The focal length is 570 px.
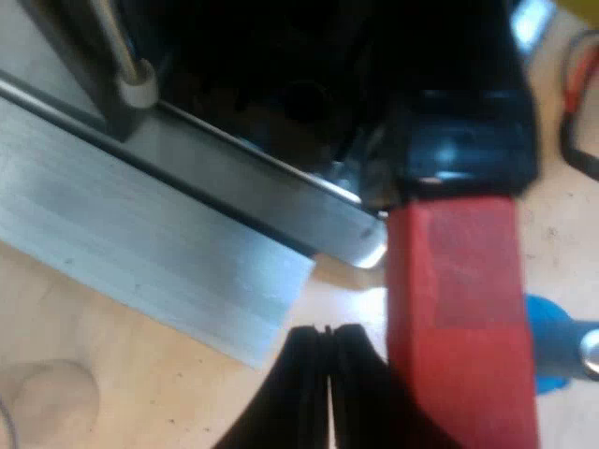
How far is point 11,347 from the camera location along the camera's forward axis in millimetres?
268

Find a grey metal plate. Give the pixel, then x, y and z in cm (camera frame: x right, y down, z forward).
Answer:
(140, 252), at (-6.7, 0.5, 23.0)

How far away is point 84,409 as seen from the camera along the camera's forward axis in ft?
0.873

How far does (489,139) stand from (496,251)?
0.017 meters

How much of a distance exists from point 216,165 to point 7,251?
11.8 cm

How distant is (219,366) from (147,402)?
0.122 feet

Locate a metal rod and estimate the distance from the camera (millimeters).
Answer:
(118, 46), 173 millimeters

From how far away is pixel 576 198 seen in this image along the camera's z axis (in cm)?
30.9

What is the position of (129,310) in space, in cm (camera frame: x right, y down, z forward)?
(-8.6, 3.5, 27.7)

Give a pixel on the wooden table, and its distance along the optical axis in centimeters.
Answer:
[112, 374], 27.2 centimeters

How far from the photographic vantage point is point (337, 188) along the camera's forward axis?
238 mm

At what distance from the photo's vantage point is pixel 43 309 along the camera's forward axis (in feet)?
0.894

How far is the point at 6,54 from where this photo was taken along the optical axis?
22.6 cm

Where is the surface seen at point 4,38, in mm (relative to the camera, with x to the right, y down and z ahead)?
(-120, -79, 226)

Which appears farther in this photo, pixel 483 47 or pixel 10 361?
pixel 10 361

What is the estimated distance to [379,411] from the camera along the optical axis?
0.271ft

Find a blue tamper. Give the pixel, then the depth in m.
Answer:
(552, 342), 0.244 m

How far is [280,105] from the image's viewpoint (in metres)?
0.240

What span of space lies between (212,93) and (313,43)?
4.8 cm

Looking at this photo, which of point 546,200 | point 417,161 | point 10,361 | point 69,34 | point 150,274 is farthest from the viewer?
point 546,200

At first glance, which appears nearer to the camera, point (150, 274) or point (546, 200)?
point (150, 274)
